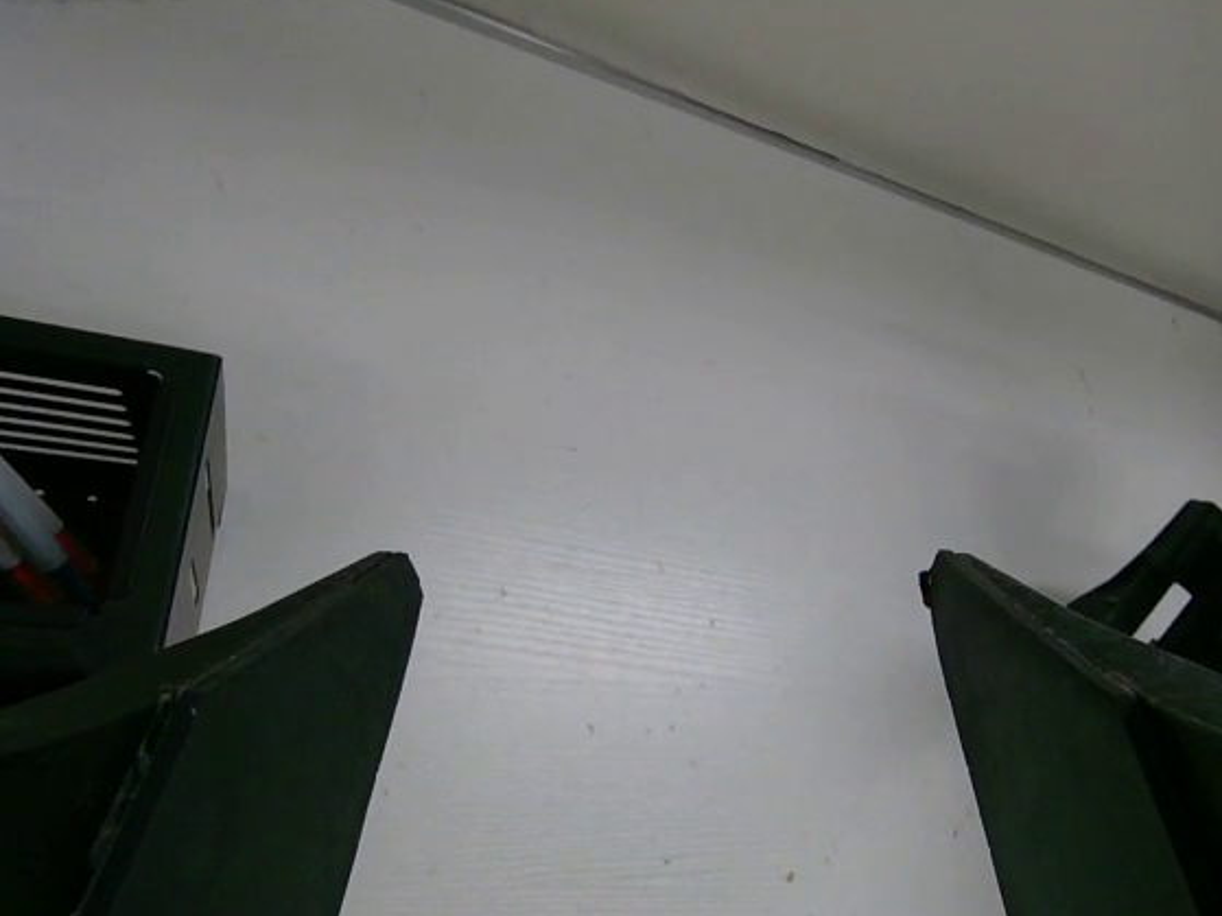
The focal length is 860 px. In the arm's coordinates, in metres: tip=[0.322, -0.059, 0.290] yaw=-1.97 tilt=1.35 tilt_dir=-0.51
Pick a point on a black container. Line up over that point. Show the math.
Black container: pixel (110, 420)
Going straight down, the gripper lands at: (408, 753)
Gap right in the picture ≈ -0.127 m
Gap up in the picture ≈ 0.092 m
Picture right, in the arm's axes = (cos(yaw), sin(yaw)) = (cos(-1.97), sin(-1.97)) = (-0.389, -0.921)
Picture up, in the arm's axes = (-sin(yaw), cos(yaw)) = (0.921, -0.389)
Move = gap right * picture right + gap up * picture up = -0.127 * (-0.389, -0.921) + 0.092 * (0.921, -0.389) = (0.134, 0.081) m
New position = tip + move = (0.322, -0.059) + (0.134, 0.081) = (0.456, 0.022) m
Length of the move = sqrt(0.134^2 + 0.081^2) = 0.157 m
Already lined up (within 0.02 m)? 0.157 >= 0.02, so no
